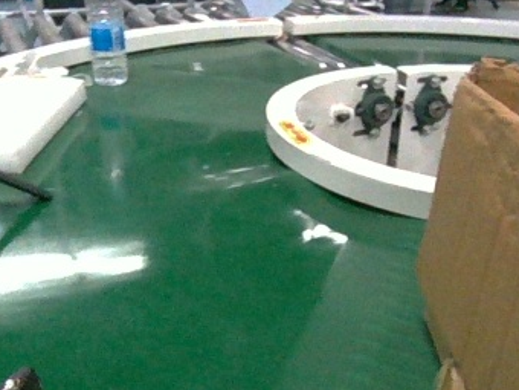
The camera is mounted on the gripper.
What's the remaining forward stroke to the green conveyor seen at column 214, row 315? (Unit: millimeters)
329
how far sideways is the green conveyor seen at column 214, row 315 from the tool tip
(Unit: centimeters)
3.5 to the left
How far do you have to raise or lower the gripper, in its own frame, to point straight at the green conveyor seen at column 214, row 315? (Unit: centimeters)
23.2 down
